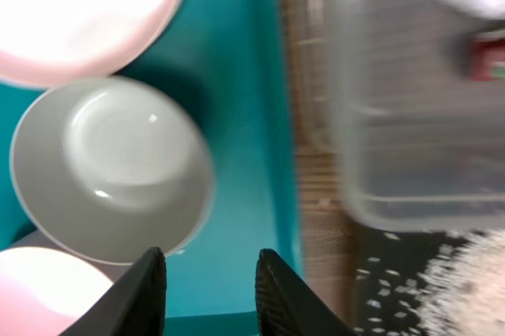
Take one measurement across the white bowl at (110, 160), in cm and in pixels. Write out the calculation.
Physical size: about 12.0 cm
Opposite edges: (17, 193), (205, 147)
Apparent size = sqrt((205 - 17)^2 + (193 - 147)^2) = 194 px
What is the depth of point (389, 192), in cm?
23.8
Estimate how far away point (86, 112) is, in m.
0.238
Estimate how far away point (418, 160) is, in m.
0.227
